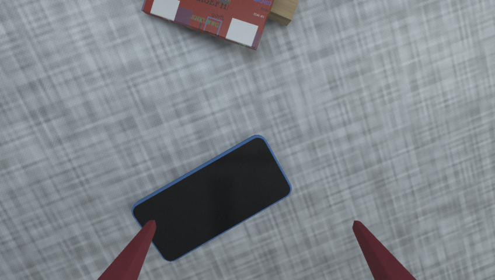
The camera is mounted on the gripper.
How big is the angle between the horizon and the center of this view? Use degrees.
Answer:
80
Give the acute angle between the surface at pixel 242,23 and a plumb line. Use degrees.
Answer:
75
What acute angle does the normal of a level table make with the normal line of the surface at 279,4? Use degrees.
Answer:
0
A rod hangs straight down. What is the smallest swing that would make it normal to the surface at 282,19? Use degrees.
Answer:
89
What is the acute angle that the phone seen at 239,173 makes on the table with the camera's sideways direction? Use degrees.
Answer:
29
